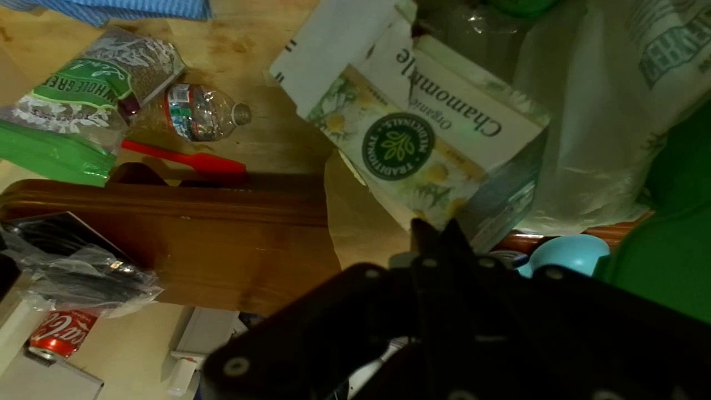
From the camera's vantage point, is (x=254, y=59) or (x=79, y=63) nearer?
(x=79, y=63)

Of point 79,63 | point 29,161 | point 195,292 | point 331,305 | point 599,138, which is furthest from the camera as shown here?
point 195,292

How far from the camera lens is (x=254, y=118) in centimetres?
55.9

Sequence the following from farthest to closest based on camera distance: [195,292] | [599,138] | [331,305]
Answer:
[195,292] > [599,138] > [331,305]

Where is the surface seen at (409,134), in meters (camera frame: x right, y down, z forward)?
(0.022, -0.028, 0.171)

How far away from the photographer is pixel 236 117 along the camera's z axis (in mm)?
512

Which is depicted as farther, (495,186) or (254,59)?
(254,59)

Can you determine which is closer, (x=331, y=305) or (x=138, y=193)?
(x=331, y=305)

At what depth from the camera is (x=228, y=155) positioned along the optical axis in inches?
24.67

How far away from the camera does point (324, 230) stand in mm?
451

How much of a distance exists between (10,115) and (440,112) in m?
0.412

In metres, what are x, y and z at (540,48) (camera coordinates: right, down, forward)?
(0.140, -0.117, 0.312)

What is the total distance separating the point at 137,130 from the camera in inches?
24.10

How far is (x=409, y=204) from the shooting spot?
0.536 ft

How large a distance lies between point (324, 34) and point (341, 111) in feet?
0.107

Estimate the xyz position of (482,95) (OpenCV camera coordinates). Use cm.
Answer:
(5.1, -4.3, 16.7)

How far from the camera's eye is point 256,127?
0.573 meters

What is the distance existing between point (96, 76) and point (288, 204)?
0.745 feet

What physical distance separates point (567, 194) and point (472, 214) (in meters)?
0.125

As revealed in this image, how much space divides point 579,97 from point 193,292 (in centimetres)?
58.0

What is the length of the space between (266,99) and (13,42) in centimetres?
33.7

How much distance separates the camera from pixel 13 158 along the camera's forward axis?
363 millimetres

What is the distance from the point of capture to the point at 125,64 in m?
0.429
